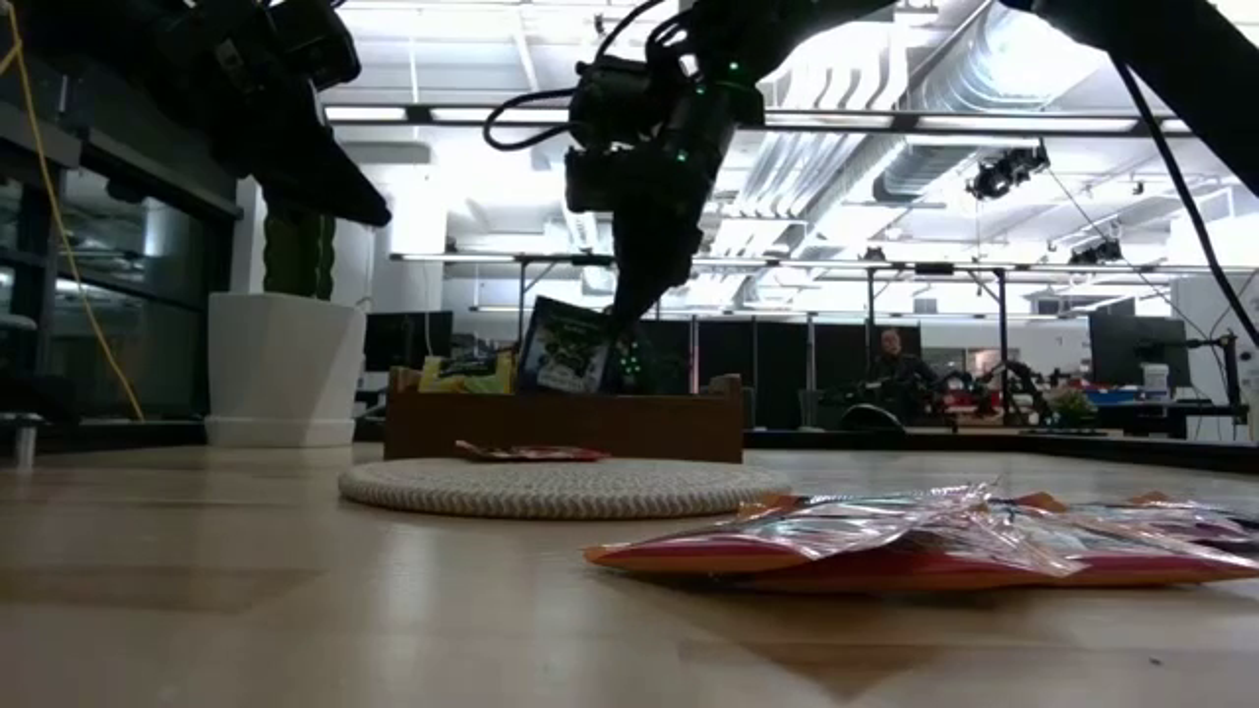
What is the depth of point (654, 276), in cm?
47.2
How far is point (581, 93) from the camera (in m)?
0.52
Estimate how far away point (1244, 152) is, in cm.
40.4
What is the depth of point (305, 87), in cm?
36.0
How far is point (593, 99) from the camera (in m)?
0.52
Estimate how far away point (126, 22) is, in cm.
35.6
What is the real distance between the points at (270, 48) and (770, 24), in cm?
33.5
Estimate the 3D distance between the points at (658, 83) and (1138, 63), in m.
0.33
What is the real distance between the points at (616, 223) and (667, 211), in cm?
4.0
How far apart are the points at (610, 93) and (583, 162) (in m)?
0.09
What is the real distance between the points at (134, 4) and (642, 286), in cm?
34.1
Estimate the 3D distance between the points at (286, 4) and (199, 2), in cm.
9.2
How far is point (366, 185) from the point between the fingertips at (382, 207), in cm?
1.7
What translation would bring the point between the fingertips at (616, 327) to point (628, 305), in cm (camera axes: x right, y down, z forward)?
0.9, -1.6, -0.6
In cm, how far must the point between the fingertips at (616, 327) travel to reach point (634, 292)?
3.0
